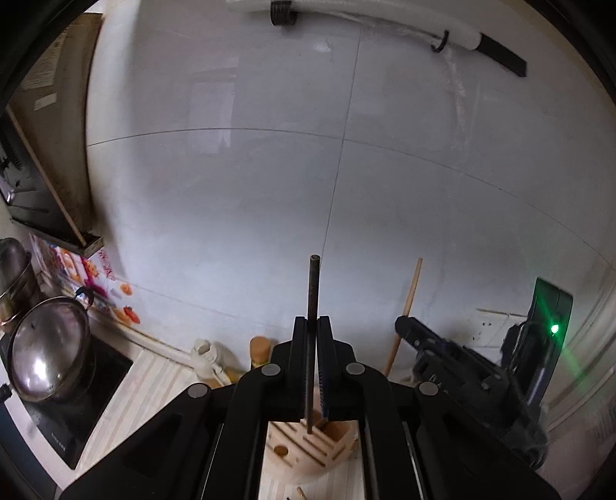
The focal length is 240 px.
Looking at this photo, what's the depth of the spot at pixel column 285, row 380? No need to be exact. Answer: 8 cm
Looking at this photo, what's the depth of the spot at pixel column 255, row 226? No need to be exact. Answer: 28 cm
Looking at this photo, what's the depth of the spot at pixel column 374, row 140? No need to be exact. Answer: 21 cm
